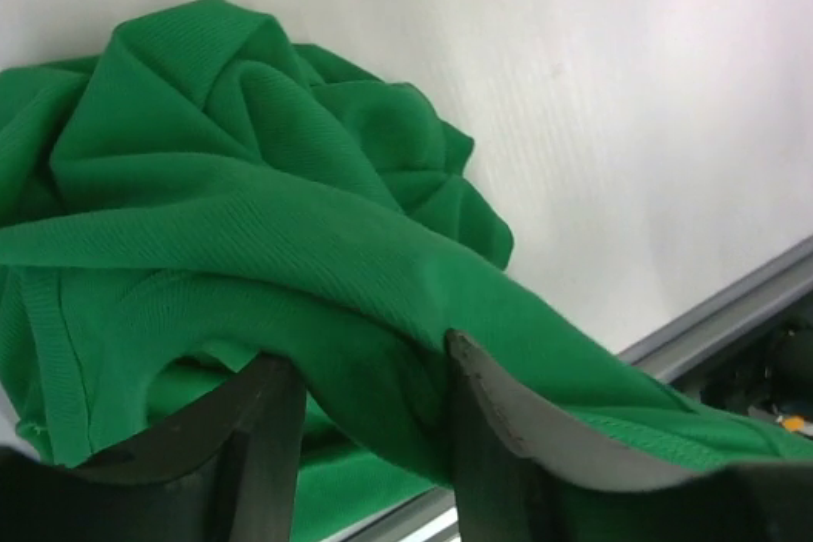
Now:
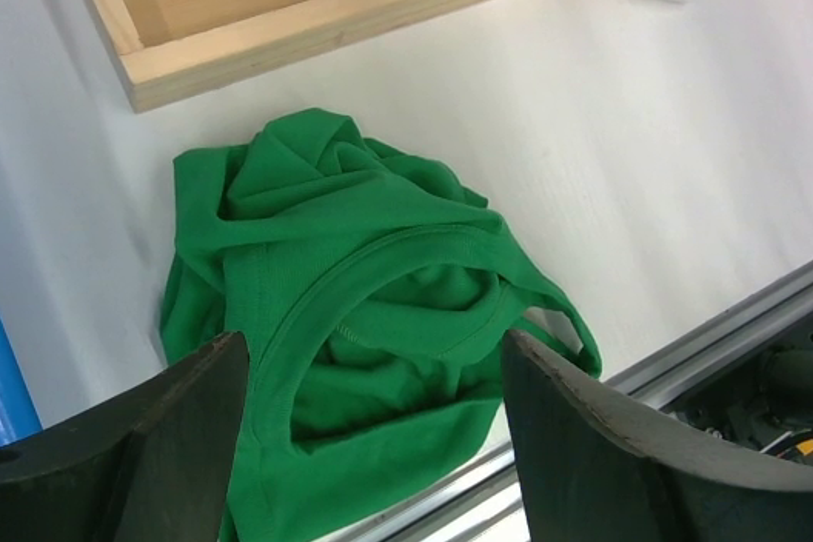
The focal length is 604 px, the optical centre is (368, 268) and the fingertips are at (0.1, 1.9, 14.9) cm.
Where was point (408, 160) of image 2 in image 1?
[362, 89]
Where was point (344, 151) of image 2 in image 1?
[253, 78]
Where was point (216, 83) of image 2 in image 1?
out of view
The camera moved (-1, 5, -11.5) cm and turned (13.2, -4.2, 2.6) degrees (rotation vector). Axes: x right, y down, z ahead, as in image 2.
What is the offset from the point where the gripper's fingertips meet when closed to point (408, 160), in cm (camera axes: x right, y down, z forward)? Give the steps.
Same point in image 1: (362, 89)
Lens distortion: small
Without the rotation = (362, 89) rotated by (-13.2, 4.2, -2.6) degrees = (401, 232)
Shift in y = 232 - 160 = 72 px
Pixels from centre = 232 - 268 = -36 px
Depth = (focal length × move down - pixels from centre × move ahead) / shift = (604 × 5 - (-36) × (-11.5)) / 72 = (3020 - 414) / 72 = 2606 / 72 = 36.2 cm
Right of the camera = (x - centre x) × depth / focal length = (408 - 368) × 36.2 / 604 = 2.4 cm
Down from the camera = (y - centre y) × depth / focal length = (160 - 268) × 36.2 / 604 = -6.5 cm
Offset = (right, down, depth) - fingertips = (2.4, -6.5, 36.2) - (0.1, 1.9, 14.9) = (2.3, -8.4, 21.3) cm
Between the fingers? no
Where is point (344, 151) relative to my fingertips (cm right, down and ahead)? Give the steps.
Same point in image 1: (253, 78)
Lens distortion: small
Without the rotation = (253, 78) rotated by (-13.2, 4.2, -2.6) degrees = (297, 228)
Shift in y = 228 - 151 = 77 px
Pixels from centre = 228 - 268 = -40 px
Depth = (focal length × move down - pixels from centre × move ahead) / shift = (604 × 5 - (-40) × (-11.5)) / 77 = (3020 - 460) / 77 = 2560 / 77 = 33.2 cm
Right of the camera = (x - centre x) × depth / focal length = (344 - 368) × 33.2 / 604 = -1.3 cm
Down from the camera = (y - centre y) × depth / focal length = (151 - 268) × 33.2 / 604 = -6.4 cm
Offset = (right, down, depth) - fingertips = (-1.3, -6.4, 33.2) - (0.1, 1.9, 14.9) = (-1.4, -8.3, 18.3) cm
Between the fingers? no
